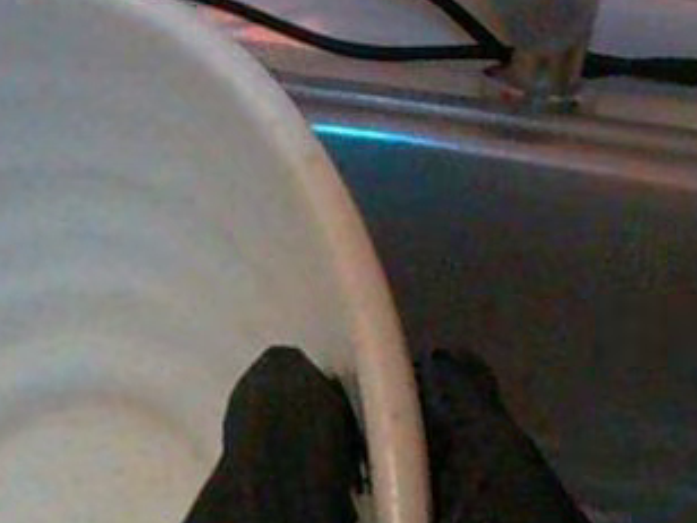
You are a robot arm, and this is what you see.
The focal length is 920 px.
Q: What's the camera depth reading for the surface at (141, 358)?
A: approx. 132 millimetres
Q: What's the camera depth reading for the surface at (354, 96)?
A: approx. 342 millimetres
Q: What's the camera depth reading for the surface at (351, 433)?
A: approx. 78 millimetres
